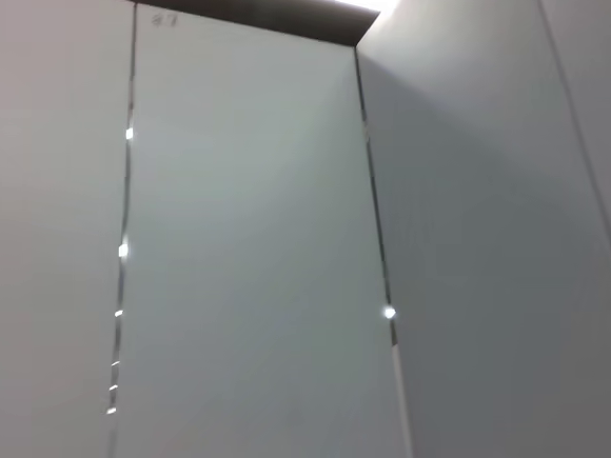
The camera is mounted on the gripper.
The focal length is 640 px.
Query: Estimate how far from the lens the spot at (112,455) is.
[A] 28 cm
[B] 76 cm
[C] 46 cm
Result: [B] 76 cm
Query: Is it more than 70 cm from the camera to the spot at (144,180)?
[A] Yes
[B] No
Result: [A] Yes
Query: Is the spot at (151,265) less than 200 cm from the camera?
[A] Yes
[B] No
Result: [A] Yes
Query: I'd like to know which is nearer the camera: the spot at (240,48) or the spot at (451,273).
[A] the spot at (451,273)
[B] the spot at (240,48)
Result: [A] the spot at (451,273)
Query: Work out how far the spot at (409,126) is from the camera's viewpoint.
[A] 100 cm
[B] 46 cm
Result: [A] 100 cm
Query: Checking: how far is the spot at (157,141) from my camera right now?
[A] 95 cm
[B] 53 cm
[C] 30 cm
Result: [A] 95 cm
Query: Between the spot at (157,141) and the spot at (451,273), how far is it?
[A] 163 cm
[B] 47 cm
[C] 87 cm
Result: [B] 47 cm
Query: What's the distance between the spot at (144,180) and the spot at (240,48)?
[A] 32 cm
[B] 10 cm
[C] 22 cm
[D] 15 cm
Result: [A] 32 cm
